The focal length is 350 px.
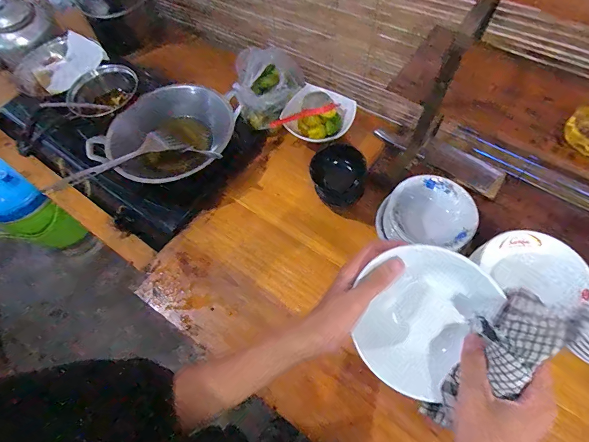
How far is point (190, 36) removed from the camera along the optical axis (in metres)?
1.101

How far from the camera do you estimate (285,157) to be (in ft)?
2.805

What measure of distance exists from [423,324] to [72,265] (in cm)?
159.9

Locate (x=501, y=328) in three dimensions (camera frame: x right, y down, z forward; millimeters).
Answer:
(187, 97, 322)

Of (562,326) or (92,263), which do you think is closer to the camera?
(562,326)

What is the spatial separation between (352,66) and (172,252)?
660 mm

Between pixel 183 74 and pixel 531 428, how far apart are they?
1256 millimetres

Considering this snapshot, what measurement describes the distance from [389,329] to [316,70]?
2.434ft

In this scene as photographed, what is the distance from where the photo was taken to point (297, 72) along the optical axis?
2.976 feet

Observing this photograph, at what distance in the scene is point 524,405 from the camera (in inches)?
12.03

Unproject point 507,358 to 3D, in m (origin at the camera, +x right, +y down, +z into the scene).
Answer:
(0.187, 0.120, 0.314)

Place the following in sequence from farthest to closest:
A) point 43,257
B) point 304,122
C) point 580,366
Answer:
point 43,257
point 304,122
point 580,366

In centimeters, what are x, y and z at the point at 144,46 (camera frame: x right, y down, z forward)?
(-45.2, -52.7, 104.5)

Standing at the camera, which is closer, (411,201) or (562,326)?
(562,326)

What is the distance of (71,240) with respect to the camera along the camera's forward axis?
150.9cm

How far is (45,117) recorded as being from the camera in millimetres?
802

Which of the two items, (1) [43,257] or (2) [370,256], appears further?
(1) [43,257]

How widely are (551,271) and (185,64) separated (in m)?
1.153

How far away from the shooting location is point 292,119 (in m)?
0.851

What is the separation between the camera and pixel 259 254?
73.6cm

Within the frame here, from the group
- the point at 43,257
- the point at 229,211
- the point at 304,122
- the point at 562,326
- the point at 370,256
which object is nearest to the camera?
the point at 562,326

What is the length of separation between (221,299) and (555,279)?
0.574 meters

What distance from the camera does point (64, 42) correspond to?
0.931m
